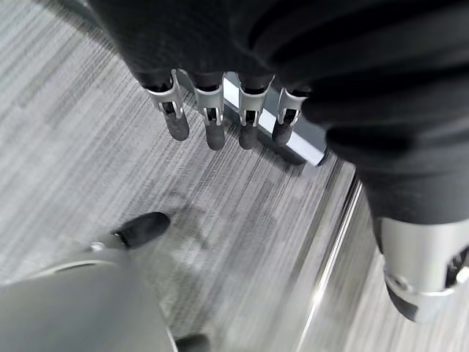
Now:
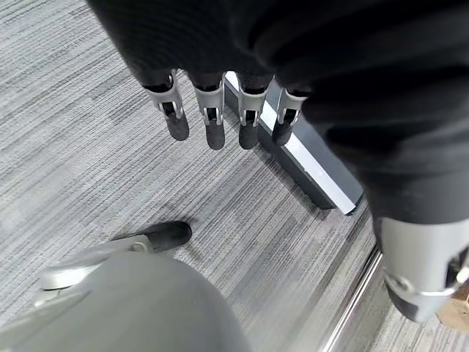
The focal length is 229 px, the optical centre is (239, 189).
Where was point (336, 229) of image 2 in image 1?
[313, 181]
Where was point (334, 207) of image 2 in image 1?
[305, 160]
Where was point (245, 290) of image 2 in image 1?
[235, 261]
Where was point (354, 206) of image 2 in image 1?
[323, 154]
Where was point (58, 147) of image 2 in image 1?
[0, 166]
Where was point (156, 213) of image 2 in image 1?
[126, 210]
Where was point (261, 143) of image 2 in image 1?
hidden
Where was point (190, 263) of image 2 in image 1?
[175, 250]
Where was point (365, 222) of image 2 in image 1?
[340, 168]
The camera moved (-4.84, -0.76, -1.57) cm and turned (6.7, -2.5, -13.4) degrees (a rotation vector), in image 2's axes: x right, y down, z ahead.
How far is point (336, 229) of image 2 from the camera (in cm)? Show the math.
Same point in image 1: (313, 181)
Lens distortion: small
Corrected for the turn = (313, 181) rotated by (-6.7, 2.5, 13.4) degrees = (321, 227)
Disparity in x = 321 - 336 = -15 px
Pixels from centre = 321 - 239 = 82 px
Depth = (focal length * move right - pixels from centre * move ahead) / disparity = (229 * (-4.84) - 82 * (-1.57)) / (-15) = (-1108.36 - (-128.74)) / (-15) = -979.62 / (-15) = 65.3 cm
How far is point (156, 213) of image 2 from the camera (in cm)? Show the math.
Same point in image 1: (126, 210)
Lens distortion: small
Corrected for the turn = (126, 210) rotated by (-6.7, 2.5, 13.4) degrees = (132, 211)
Disparity in x = 132 - 156 = -24 px
Pixels from centre = 132 - 239 = -107 px
Depth = (focal length * move right - pixels from centre * move ahead) / disparity = (229 * (-4.84) - (-107) * (-1.57)) / (-24) = (-1108.36 - 167.99) / (-24) = -1276.35 / (-24) = 53.2 cm
